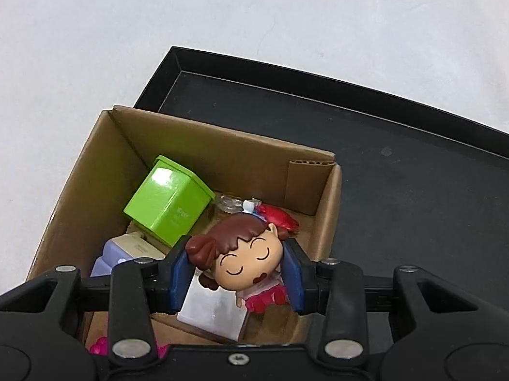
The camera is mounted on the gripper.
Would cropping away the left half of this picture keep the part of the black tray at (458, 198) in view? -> Yes
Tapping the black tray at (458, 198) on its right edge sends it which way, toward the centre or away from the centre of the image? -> Toward the centre
